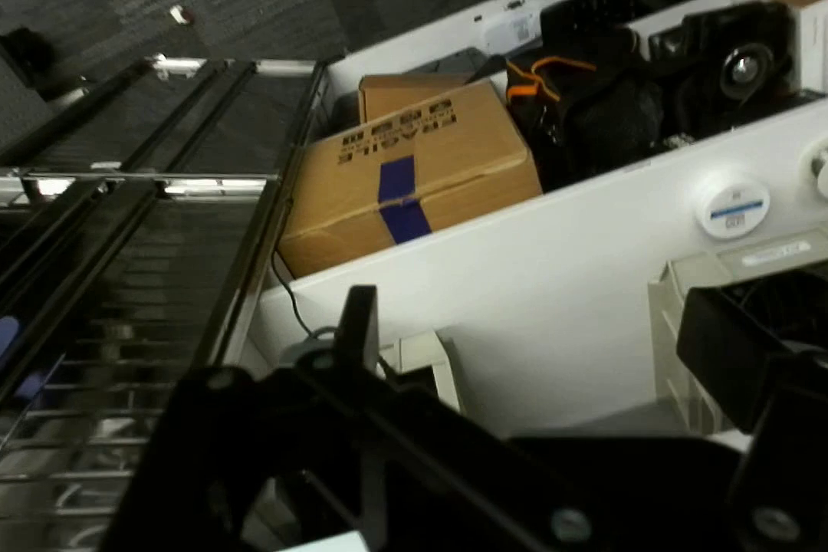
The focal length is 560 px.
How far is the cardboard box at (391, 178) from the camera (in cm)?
71.4
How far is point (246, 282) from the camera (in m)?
0.583
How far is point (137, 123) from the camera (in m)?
0.983
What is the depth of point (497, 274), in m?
0.606
